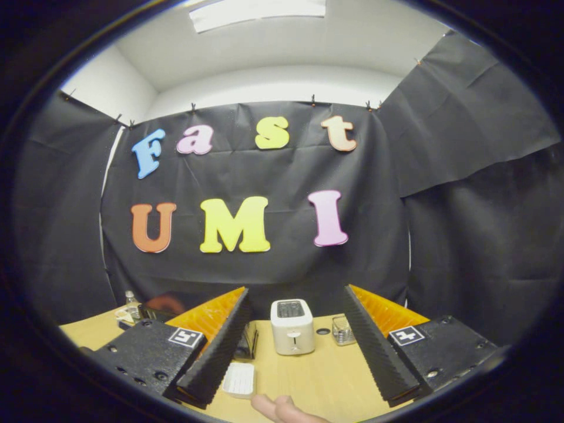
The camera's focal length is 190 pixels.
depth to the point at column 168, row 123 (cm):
94.2
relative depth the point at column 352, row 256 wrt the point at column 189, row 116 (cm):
-14.0
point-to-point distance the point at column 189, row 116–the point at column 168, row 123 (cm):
15.2
